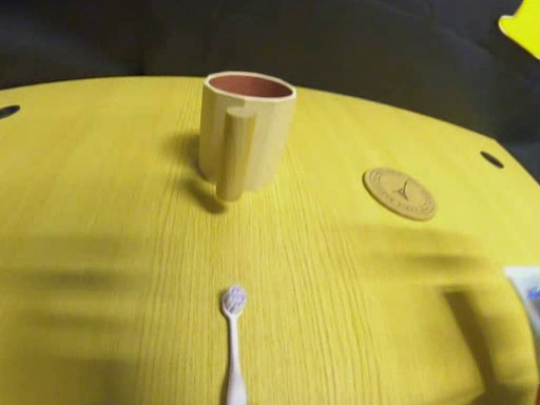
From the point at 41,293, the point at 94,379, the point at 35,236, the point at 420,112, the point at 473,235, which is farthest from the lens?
the point at 420,112

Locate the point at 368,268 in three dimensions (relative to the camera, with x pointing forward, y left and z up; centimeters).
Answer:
(25.5, -7.9, -5.5)

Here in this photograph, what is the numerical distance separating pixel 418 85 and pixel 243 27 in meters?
0.330

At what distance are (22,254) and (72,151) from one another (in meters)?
0.160

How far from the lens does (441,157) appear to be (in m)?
0.479

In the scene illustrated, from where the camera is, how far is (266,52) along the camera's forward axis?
19.60 inches

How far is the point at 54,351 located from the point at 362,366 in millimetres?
190

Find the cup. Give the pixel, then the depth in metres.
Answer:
(245,134), 0.230 metres

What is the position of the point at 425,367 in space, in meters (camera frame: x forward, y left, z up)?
(0.191, -0.115, -0.118)

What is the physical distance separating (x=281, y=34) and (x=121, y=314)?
493mm

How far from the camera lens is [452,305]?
0.245 metres

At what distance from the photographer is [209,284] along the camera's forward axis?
21.1 cm

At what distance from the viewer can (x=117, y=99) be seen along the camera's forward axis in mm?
432

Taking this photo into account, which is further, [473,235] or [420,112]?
[420,112]

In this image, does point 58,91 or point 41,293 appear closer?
point 41,293

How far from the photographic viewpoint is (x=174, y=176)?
0.982ft

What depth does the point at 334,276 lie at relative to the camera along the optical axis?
0.241 metres

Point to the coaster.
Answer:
(400,193)

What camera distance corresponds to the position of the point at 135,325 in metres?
0.174
